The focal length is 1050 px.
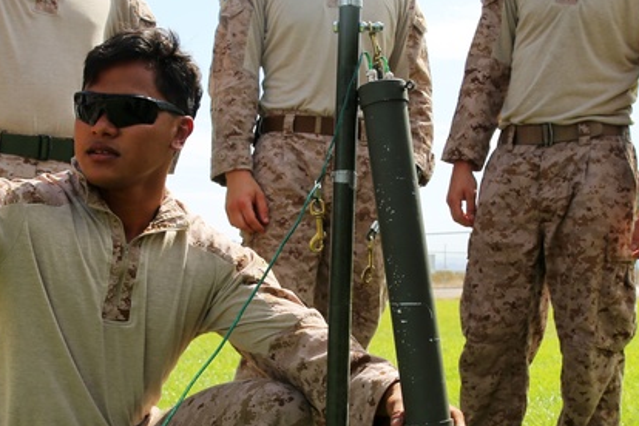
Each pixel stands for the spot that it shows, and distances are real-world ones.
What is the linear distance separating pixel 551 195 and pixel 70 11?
5.67 ft

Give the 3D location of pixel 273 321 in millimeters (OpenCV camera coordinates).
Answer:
(-110, 262, 2521)

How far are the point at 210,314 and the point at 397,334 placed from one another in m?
0.81

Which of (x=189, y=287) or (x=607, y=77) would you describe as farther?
(x=607, y=77)

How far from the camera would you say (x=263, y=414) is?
7.93 feet

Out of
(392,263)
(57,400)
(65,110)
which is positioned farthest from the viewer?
(65,110)

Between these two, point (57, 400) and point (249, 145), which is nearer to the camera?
point (57, 400)

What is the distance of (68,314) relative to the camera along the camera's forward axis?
8.05 feet

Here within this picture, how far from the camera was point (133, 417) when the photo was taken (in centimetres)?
259

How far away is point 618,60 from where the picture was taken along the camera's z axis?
3684 mm

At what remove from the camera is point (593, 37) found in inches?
144

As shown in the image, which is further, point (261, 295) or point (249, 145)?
point (249, 145)

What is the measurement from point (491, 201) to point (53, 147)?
4.92 ft

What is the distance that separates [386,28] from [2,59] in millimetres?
1359

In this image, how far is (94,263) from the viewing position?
8.13 feet

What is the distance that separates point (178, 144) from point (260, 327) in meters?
0.52

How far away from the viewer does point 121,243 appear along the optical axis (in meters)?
2.51

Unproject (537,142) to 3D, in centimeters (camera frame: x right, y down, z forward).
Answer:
(75, -24, 368)

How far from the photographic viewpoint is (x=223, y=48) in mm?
3940

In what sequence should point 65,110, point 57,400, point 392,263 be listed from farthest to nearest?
point 65,110, point 57,400, point 392,263

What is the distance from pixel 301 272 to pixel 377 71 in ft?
5.60

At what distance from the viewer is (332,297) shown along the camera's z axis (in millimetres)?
2091

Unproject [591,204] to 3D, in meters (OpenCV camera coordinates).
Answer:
(0.90, -0.03, 3.53)
